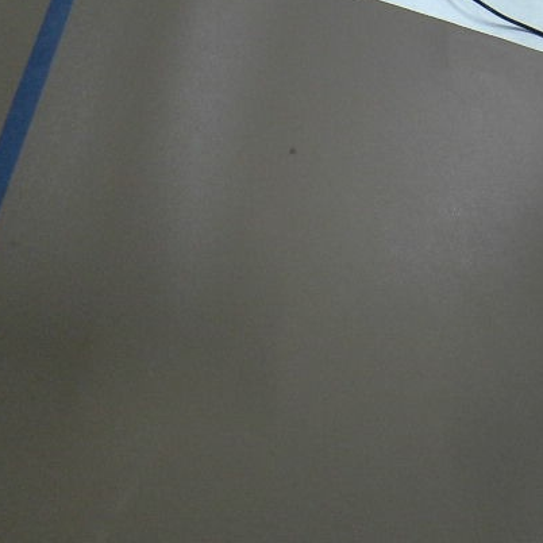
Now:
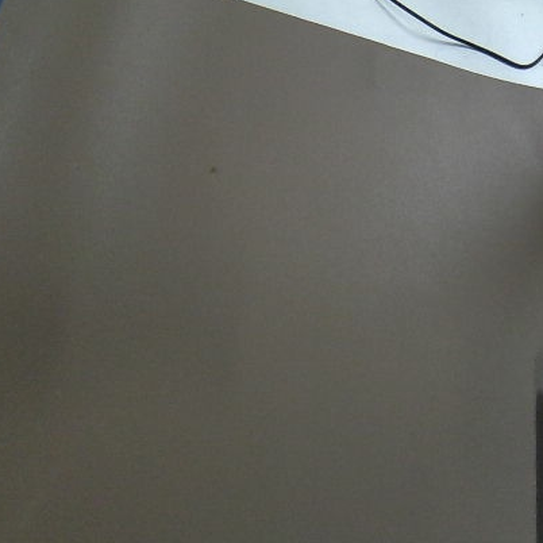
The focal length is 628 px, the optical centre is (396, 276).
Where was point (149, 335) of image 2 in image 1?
[236, 318]
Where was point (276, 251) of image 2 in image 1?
[357, 234]
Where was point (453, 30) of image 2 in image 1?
[509, 12]
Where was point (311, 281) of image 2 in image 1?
[393, 264]
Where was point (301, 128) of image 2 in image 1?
[377, 109]
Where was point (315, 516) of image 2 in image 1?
[407, 504]
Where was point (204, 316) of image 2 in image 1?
[289, 299]
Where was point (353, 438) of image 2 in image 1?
[441, 425]
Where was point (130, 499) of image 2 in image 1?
[224, 484]
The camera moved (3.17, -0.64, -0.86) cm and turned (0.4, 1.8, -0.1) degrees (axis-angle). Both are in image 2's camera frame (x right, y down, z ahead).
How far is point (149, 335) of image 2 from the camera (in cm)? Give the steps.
In image 1: (236, 318)
Lens distortion: small
With the camera's turn undone = (236, 318) rotated by (-0.4, -1.8, 0.1) degrees = (215, 322)
Shift in x = 215 - 149 = 66 px
Pixels from centre = 215 - 396 = -181 px
Depth = (focal length * move right - pixels from centre * move ahead) / shift = (628 * 3.17 - (-181) * (-0.86)) / 66 = (1990.76 - 155.66) / 66 = 1835.1 / 66 = 27.8 cm
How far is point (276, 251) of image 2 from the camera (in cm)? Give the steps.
In image 1: (357, 234)
Lens distortion: small
With the camera's turn undone = (357, 234) rotated by (-0.4, -1.8, 0.1) degrees = (337, 238)
Shift in x = 337 - 276 = 61 px
Pixels from centre = 337 - 396 = -59 px
Depth = (focal length * move right - pixels from centre * move ahead) / shift = (628 * 3.17 - (-59) * (-0.86)) / 61 = (1990.76 - 50.74) / 61 = 1940.02 / 61 = 31.8 cm
